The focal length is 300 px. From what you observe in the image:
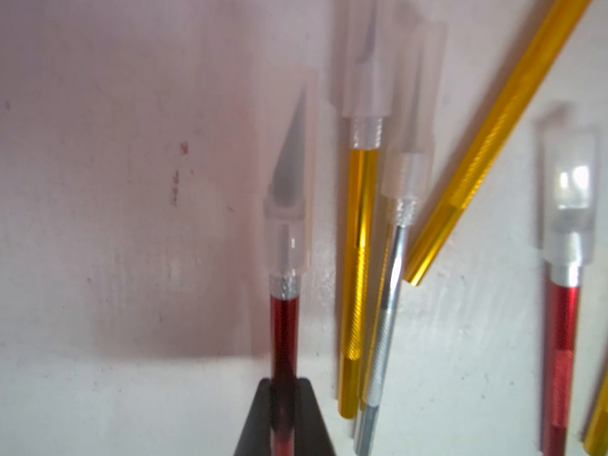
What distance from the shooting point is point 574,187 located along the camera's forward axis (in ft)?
0.326

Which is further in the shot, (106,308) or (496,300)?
(496,300)

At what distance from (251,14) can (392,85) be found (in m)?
0.041

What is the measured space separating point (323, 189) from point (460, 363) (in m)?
0.087

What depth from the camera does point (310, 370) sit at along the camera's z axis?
0.112 m

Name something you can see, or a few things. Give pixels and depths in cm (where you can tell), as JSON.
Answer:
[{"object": "red knife", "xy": [285, 326]}, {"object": "gold knife", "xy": [357, 265], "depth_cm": 9.7}]

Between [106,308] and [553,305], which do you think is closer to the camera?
[106,308]

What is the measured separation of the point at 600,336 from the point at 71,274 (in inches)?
7.70

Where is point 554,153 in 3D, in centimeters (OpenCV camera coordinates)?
(7.6, -2.1, 9.8)

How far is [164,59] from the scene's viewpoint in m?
0.074

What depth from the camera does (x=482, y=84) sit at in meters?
0.088

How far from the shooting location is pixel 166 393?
0.348 ft

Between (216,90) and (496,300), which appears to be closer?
(216,90)

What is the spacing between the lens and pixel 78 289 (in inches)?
3.49

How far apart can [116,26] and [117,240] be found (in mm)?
54

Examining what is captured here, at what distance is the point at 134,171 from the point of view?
3.17 inches

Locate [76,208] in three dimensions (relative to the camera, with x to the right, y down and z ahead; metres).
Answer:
(-0.066, -0.005, 0.081)

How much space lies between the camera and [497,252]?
10.8 cm
